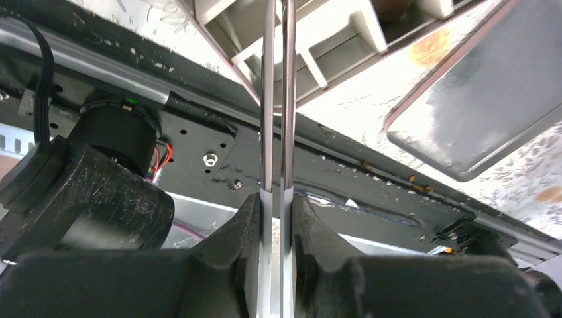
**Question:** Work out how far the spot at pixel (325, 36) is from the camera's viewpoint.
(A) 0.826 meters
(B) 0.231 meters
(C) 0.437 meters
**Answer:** (B)

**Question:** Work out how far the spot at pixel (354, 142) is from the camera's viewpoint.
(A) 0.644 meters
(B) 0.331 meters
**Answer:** (B)

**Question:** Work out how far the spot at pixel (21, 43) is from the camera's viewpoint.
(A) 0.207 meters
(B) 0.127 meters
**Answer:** (A)

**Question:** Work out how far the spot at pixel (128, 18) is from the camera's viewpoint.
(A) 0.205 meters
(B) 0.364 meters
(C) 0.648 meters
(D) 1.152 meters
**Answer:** (A)

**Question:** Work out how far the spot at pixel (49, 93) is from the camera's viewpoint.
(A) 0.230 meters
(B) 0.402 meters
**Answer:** (A)

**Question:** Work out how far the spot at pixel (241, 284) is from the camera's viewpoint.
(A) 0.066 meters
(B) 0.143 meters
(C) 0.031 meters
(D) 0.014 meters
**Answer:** (A)

